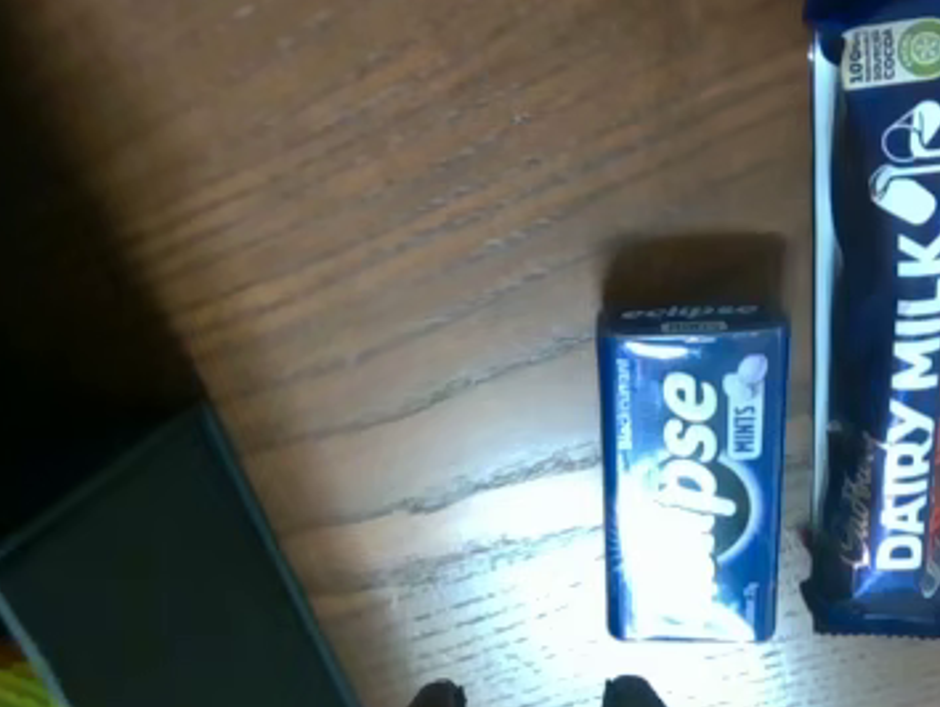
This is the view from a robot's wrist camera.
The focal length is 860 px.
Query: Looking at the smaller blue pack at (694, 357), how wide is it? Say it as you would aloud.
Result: four centimetres
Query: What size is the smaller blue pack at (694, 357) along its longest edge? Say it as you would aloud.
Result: eight centimetres
